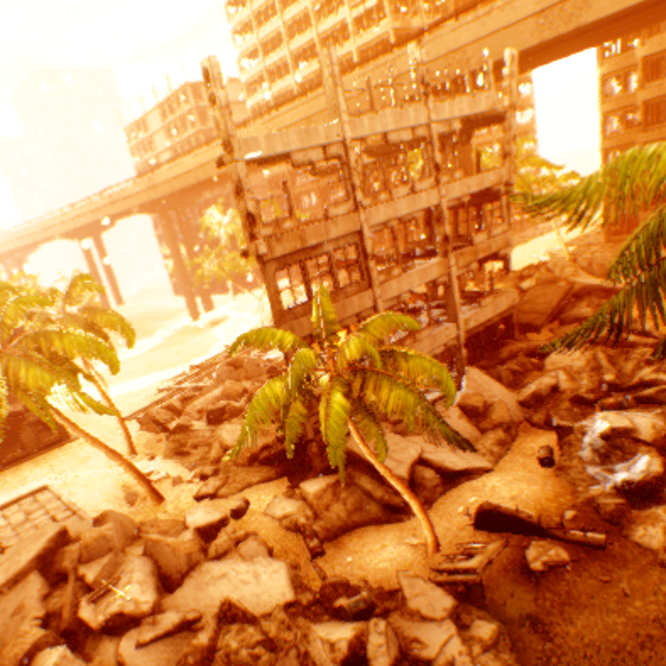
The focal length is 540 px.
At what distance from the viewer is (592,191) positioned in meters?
9.07

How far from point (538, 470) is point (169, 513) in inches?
584

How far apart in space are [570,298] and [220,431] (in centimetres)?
2206

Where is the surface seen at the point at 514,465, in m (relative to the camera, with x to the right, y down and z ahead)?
(6.76, 5.10, 20.66)

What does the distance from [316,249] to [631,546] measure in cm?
1390

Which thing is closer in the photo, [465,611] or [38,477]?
[465,611]

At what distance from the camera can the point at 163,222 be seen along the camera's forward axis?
77.9 meters

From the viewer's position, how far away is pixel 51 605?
581 inches

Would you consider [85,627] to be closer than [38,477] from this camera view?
Yes

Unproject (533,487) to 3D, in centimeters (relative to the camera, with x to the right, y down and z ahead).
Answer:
(687, 546, 1898)

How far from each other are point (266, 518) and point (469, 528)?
753cm

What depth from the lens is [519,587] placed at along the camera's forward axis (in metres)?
15.0

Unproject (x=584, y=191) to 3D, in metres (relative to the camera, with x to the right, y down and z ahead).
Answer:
(3.80, -2.08, 9.17)

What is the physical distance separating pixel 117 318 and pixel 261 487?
13.5 m

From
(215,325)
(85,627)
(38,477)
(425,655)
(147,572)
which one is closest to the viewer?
(425,655)

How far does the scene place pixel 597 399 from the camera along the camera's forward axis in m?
23.0

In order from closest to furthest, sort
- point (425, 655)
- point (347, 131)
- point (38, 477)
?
point (425, 655) < point (347, 131) < point (38, 477)

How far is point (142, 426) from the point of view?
3368 centimetres

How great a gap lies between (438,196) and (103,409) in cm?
1668

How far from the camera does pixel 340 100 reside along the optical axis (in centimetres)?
2095

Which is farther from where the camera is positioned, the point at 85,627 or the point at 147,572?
the point at 147,572

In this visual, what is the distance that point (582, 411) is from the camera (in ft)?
75.1

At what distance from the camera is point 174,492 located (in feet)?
76.7
